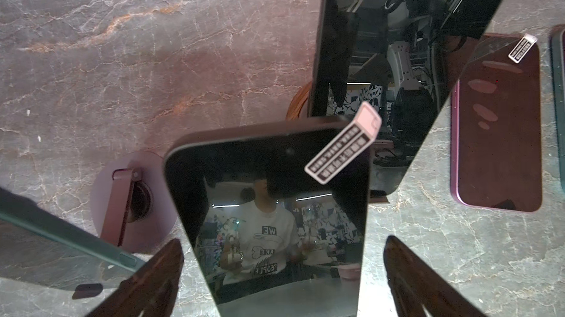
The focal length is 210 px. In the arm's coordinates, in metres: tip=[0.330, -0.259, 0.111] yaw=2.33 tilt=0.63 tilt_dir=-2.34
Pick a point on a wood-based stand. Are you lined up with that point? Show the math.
Wood-based stand: at (297, 100)
Where the gripper would land if lowered vertically: (281, 251)
Gap right in the image ≈ 0.012 m
Gap up in the image ≈ 0.090 m
Image right, in the arm's axes = (cos(yaw), sin(yaw)) = (cos(2.33), sin(2.33)) = (-0.688, 0.725)
Image up, in the arm's axes = (-sin(yaw), cos(yaw)) = (-0.725, -0.688)
Move = gap right · image right + gap up · image up = 0.012 · (-0.688, 0.725) + 0.090 · (-0.725, -0.688) = (-0.074, -0.053) m
Target = tip + move = (0.330, -0.259) + (-0.074, -0.053) = (0.256, -0.312) m
Length of the move = √((-0.074)² + (-0.053)²) = 0.091 m
Lined up (within 0.02 m)? 0.091 ≥ 0.02, so no
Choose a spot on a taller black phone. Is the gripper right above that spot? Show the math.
Taller black phone: at (393, 38)
Where the gripper would land if lowered vertically: (281, 251)
Gap right in the image ≈ 0.049 m
Gap up in the image ≈ 0.085 m
Image right, in the arm's axes = (cos(yaw), sin(yaw)) = (cos(2.33), sin(2.33)) = (-0.688, 0.725)
Image up, in the arm's axes = (-sin(yaw), cos(yaw)) = (-0.725, -0.688)
Move = gap right · image right + gap up · image up = 0.049 · (-0.688, 0.725) + 0.085 · (-0.725, -0.688) = (-0.095, -0.023) m
Target = tip + move = (0.330, -0.259) + (-0.095, -0.023) = (0.235, -0.282) m
Length of the move = √((-0.095)² + (-0.023)²) = 0.098 m
Lined up (within 0.02 m)? 0.098 ≥ 0.02, so no
